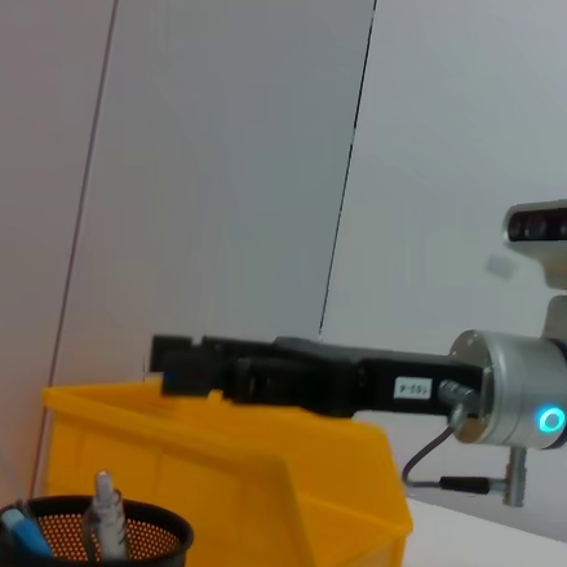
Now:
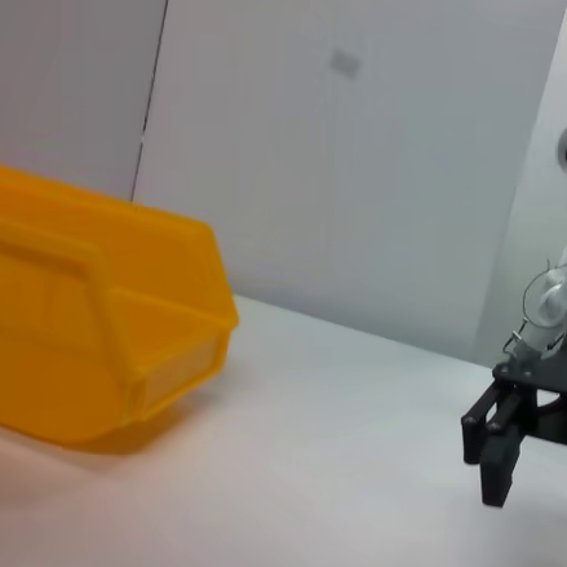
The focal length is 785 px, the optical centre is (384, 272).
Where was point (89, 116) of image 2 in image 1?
[274, 333]
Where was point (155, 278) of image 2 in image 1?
[334, 484]
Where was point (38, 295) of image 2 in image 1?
[235, 504]
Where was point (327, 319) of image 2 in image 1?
[499, 521]
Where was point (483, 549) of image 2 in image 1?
out of view
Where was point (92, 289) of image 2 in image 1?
[282, 498]
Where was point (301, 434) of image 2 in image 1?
out of view
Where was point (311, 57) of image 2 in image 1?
[469, 264]
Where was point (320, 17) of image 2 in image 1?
[475, 228]
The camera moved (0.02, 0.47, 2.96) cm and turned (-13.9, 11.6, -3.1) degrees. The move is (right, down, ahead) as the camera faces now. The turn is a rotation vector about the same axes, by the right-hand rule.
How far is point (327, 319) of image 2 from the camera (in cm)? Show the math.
Match in image 1: (499, 521)
Lens distortion: small
Without the rotation = (499, 521) rotated by (13.9, -11.6, 3.1) degrees = (329, 322)
Disparity in y = 322 - 319 = 3 px, too small to triangulate
Depth ≈ 84.3 cm
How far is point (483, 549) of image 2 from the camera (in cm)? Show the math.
Match in image 1: out of view, so can't triangulate
Depth ≈ 44.0 cm
